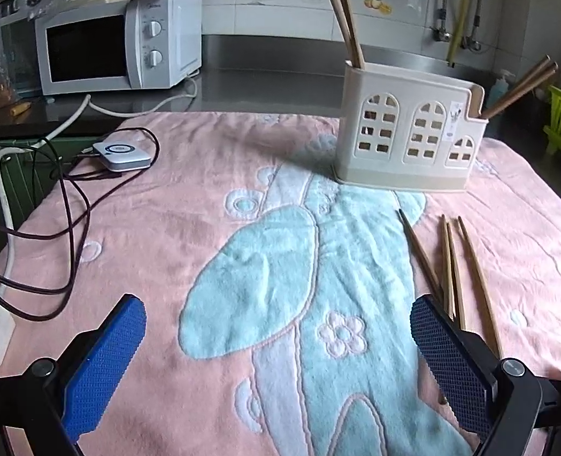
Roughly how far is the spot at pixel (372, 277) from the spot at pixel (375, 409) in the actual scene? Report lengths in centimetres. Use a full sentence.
The straight-line distance between the spot at pixel (372, 277) and the spot at pixel (375, 409) is 12.1 cm.

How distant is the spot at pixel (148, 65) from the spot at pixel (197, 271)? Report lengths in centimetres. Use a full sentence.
The spot at pixel (197, 271) and the spot at pixel (148, 65) sit about 65.5 cm from each other.

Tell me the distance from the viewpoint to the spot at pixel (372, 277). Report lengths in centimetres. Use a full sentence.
The spot at pixel (372, 277) sits 27.9 cm from the camera.

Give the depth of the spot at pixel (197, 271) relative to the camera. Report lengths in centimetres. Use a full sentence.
Relative to the camera, the spot at pixel (197, 271) sits at a depth of 27.2 cm.

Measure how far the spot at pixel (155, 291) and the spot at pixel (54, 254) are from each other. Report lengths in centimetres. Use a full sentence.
The direct distance between the spot at pixel (155, 291) and the spot at pixel (54, 254) works out to 12.2 cm.

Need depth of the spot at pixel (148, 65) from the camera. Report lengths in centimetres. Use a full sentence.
In this image, the depth of the spot at pixel (148, 65) is roughly 69.2 cm.

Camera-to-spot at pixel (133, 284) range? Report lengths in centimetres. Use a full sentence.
The spot at pixel (133, 284) lies at roughly 25.2 cm from the camera.

